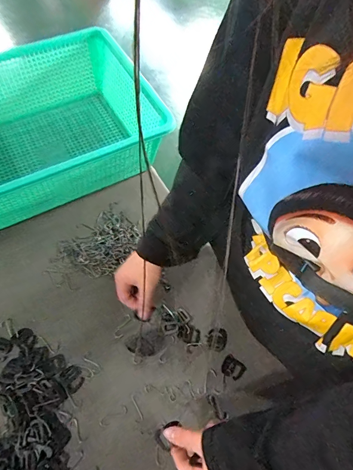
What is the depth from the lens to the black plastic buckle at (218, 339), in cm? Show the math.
Opposite edges: (217, 327), (217, 351)
True span across the line of sight ≈ 3.6 cm
Span in pixels = 351 − 327 = 24 px
Focal length ≈ 340 px
Depth = focal length × true span ÷ span in pixels = 340 × 3.6 ÷ 24 = 51.0 cm
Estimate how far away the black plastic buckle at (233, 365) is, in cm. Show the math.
Opposite edges: (222, 361), (242, 376)
True span across the line of sight ≈ 3.5 cm
Span in pixels = √((242 − 222)² + (376 − 361)²) = 25 px
Depth = focal length × true span ÷ span in pixels = 340 × 3.5 ÷ 25 = 47.6 cm
